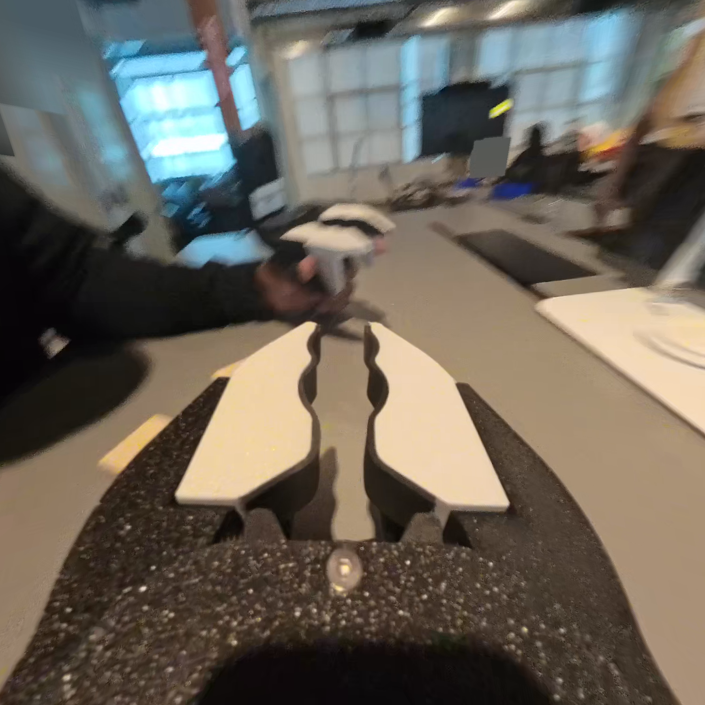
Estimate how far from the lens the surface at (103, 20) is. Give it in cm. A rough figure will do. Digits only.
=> 300
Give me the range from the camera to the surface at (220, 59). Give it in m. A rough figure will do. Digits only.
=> 2.28
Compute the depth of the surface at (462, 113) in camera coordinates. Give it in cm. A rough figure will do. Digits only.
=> 472
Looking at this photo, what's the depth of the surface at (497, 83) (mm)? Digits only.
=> 4588
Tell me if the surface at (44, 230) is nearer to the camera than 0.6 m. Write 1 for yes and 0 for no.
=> 1
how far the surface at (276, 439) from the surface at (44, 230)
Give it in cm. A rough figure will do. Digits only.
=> 43
